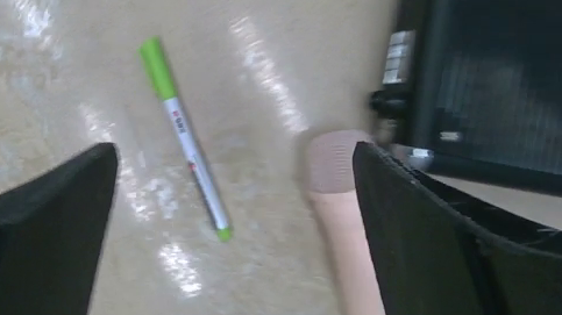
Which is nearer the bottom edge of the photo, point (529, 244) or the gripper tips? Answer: point (529, 244)
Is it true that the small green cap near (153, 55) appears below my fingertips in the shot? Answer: no
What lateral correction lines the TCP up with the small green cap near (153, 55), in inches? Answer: left: 2.2 inches
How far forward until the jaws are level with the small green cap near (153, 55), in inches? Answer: approximately 5.2 inches
